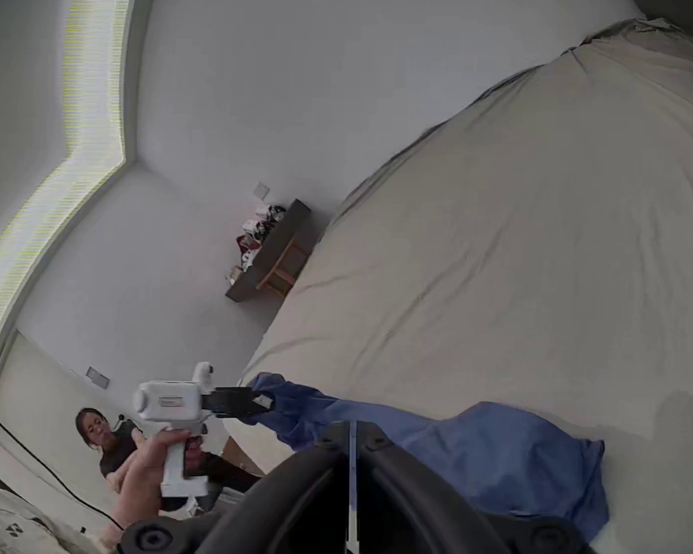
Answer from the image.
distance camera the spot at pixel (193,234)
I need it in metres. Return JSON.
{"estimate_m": 2.36}
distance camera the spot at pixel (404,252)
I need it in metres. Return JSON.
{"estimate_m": 0.69}
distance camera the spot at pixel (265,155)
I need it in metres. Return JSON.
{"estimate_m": 1.75}
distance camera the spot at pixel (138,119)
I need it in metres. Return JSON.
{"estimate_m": 1.72}
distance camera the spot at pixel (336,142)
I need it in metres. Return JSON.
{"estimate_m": 1.50}
